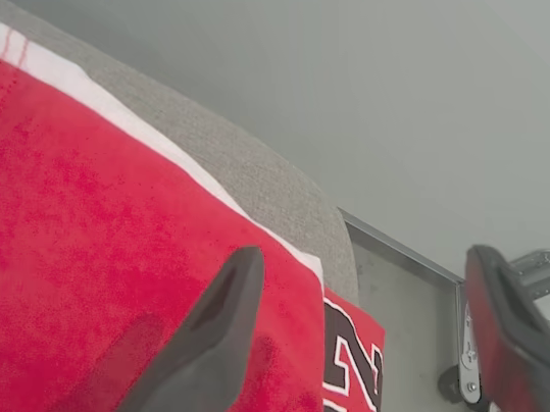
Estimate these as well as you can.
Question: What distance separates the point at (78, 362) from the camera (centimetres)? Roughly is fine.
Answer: 13

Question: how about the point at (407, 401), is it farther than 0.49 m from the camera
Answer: yes

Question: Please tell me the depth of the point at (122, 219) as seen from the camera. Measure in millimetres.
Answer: 155

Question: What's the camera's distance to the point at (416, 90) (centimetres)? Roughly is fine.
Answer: 57

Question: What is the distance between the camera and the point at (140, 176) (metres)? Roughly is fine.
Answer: 0.16

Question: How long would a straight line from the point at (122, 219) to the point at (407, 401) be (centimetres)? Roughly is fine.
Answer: 71

